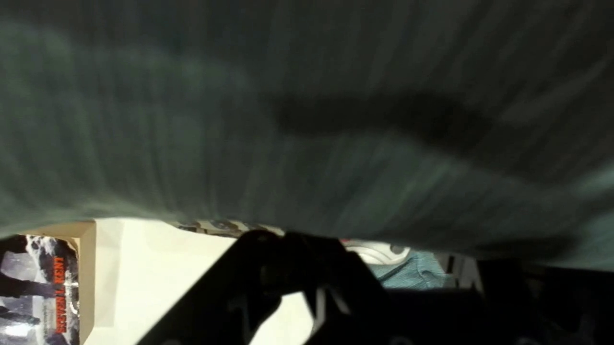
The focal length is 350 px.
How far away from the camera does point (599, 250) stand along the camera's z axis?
7.1 centimetres

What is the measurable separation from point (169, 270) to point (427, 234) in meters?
0.292

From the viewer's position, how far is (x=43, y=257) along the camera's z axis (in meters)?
0.265

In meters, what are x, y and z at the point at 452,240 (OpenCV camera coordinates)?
(0.032, 0.015, 0.078)

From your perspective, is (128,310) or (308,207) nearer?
(308,207)

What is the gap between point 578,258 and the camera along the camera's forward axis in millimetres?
75

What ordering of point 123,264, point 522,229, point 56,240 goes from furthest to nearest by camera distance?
1. point 123,264
2. point 56,240
3. point 522,229

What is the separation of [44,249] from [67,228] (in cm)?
2.0

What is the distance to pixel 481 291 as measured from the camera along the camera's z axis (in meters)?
0.088

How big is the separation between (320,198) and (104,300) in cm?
32.5

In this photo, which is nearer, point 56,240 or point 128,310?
point 56,240

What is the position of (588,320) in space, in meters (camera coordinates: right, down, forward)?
(0.079, 0.042, 0.100)

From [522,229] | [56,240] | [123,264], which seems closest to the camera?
[522,229]

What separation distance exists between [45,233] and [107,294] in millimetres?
83

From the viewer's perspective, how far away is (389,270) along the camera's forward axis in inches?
12.90

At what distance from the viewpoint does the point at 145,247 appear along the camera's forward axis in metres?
0.306

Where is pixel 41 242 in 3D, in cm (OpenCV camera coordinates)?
(-19.9, 5.1, 26.1)

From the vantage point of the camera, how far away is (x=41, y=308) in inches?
10.95

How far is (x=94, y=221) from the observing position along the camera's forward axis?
0.965 feet

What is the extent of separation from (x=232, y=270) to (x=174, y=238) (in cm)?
22.9

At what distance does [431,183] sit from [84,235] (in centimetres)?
29.1

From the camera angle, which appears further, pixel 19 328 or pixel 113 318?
pixel 113 318

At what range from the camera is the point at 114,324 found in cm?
32.5
